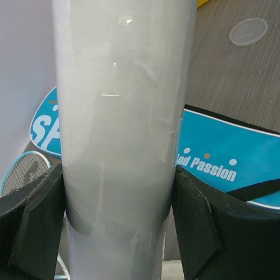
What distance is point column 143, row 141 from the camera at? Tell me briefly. Looks like 0.100 m.
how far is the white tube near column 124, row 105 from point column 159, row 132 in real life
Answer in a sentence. It comes to 0.021 m.
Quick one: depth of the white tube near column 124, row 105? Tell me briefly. Roughly 0.093 m from the viewpoint.
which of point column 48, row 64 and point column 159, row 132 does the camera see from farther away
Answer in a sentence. That would be point column 48, row 64.
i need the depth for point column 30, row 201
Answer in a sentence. It's roughly 0.084 m from the lens.
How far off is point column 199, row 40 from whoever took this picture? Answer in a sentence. Point column 199, row 40 sits about 0.526 m away.
